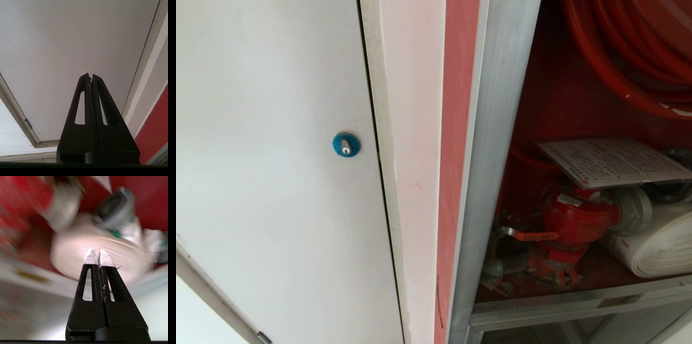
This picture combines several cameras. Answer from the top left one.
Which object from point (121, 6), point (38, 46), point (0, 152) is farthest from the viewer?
point (0, 152)

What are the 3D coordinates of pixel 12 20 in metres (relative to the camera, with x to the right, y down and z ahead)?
(-0.192, -0.169, 0.398)

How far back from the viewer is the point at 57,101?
682 millimetres

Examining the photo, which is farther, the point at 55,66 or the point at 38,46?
the point at 55,66

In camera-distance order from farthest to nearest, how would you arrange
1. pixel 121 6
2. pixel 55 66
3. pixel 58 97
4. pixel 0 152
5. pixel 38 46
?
pixel 0 152, pixel 58 97, pixel 55 66, pixel 38 46, pixel 121 6

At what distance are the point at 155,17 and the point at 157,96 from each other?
35.7 cm

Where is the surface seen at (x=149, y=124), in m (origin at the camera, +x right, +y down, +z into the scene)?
(0.333, 0.210, 0.791)

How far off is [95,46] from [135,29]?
0.419 ft

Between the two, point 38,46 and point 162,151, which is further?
point 162,151

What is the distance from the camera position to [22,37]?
1.432 feet

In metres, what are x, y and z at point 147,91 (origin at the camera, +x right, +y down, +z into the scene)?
(0.266, 0.031, 0.649)

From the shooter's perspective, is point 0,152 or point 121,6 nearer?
point 121,6

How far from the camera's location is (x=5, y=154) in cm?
102.1

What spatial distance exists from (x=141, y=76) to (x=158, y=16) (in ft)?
0.791

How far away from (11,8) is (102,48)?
0.281m

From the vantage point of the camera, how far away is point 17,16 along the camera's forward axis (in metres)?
0.392

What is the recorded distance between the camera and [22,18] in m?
0.397

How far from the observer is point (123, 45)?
1.638 ft

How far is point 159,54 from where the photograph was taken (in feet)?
1.660

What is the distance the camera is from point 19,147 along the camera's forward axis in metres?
0.958

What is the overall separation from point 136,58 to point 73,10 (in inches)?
10.96

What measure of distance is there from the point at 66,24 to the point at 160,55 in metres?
0.320

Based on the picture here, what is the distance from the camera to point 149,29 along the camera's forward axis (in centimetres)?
47.0
